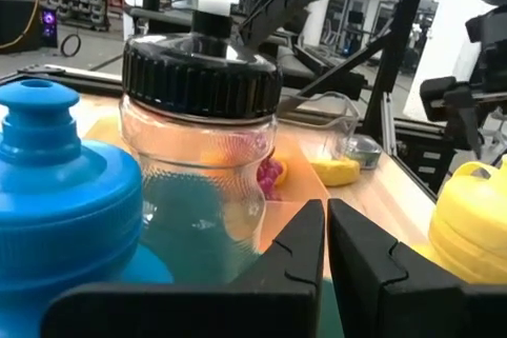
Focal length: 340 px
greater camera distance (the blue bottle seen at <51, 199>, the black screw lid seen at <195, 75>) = The black screw lid.
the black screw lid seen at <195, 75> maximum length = 2.4 in.
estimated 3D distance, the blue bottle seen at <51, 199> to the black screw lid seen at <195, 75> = 2.4 in.
